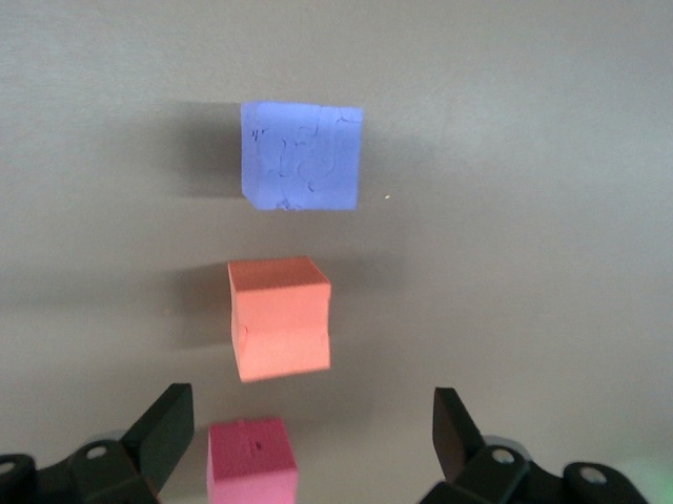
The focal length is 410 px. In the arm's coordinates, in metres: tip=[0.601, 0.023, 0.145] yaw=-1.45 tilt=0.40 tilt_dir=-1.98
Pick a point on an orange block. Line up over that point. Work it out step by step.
Orange block: at (278, 333)
Going straight down, the gripper lands at: (268, 316)
Gap right in the image ≈ 0.006 m
Gap up in the image ≈ -0.013 m
Image right, in the arm's axes = (cos(yaw), sin(yaw)) = (cos(-1.45), sin(-1.45)) = (0.121, -0.993)
Image up, in the arm's axes = (-sin(yaw), cos(yaw)) = (0.993, 0.121)
Move = gap right · image right + gap up · image up = 0.006 · (0.121, -0.993) + (-0.013) · (0.993, 0.121) = (-0.012, -0.008) m
New position = tip + move = (0.601, 0.023) + (-0.012, -0.008) = (0.589, 0.015) m
Length of the move = √((-0.012)² + (-0.008)²) = 0.014 m
Already lined up (within 0.02 m)? 0.014 < 0.02, so yes
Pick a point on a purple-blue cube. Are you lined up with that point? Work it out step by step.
Purple-blue cube: at (303, 154)
Going straight down, the gripper lands at: (268, 316)
Gap right in the image ≈ 0.026 m
Gap up in the image ≈ 0.097 m
Image right, in the arm's axes = (cos(yaw), sin(yaw)) = (cos(-1.45), sin(-1.45)) = (0.121, -0.993)
Image up, in the arm's axes = (-sin(yaw), cos(yaw)) = (0.993, 0.121)
Move = gap right · image right + gap up · image up = 0.026 · (0.121, -0.993) + 0.097 · (0.993, 0.121) = (0.099, -0.014) m
New position = tip + move = (0.601, 0.023) + (0.099, -0.014) = (0.700, 0.009) m
Length of the move = √(0.099² + (-0.014)²) = 0.100 m
Lined up (within 0.02 m)? 0.100 ≥ 0.02, so no
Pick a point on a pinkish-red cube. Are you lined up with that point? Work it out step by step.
Pinkish-red cube: at (251, 462)
Going straight down, the gripper lands at: (268, 316)
Gap right in the image ≈ -0.018 m
Gap up in the image ≈ -0.122 m
Image right, in the arm's axes = (cos(yaw), sin(yaw)) = (cos(-1.45), sin(-1.45)) = (0.121, -0.993)
Image up, in the arm's axes = (-sin(yaw), cos(yaw)) = (0.993, 0.121)
Move = gap right · image right + gap up · image up = -0.018 · (0.121, -0.993) + (-0.122) · (0.993, 0.121) = (-0.123, 0.003) m
New position = tip + move = (0.601, 0.023) + (-0.123, 0.003) = (0.478, 0.026) m
Length of the move = √((-0.123)² + 0.003²) = 0.123 m
Lined up (within 0.02 m)? 0.123 ≥ 0.02, so no
